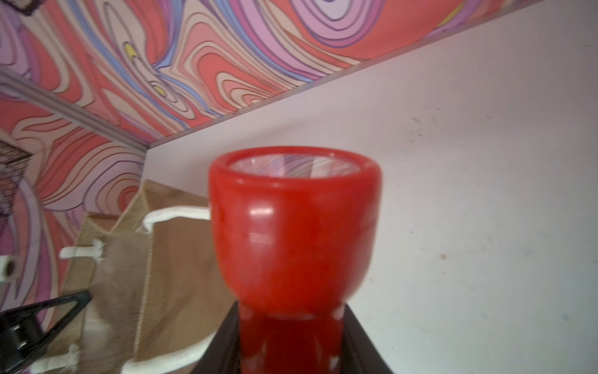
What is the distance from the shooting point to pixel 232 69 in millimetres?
515

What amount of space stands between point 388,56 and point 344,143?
0.712ft

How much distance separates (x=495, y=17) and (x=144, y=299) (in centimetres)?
69.6

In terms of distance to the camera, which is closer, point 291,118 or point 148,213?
point 148,213

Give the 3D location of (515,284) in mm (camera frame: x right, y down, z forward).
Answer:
(299, 121, 278)

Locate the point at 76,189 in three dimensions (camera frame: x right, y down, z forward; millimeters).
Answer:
(-605, 9, 591)

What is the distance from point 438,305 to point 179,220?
1.238 feet

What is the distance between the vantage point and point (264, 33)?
0.44 meters

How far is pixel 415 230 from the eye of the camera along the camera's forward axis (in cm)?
34.2

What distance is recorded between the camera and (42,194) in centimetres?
52.6

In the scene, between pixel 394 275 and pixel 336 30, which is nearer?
pixel 394 275

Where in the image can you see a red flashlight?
(292, 233)

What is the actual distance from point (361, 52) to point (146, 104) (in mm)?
601

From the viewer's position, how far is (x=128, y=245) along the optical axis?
34.9 cm

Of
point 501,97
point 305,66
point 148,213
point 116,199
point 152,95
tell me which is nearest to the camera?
point 148,213

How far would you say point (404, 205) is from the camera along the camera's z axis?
360 millimetres

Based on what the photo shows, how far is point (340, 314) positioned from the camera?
6.4 centimetres

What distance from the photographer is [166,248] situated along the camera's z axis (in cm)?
24.2
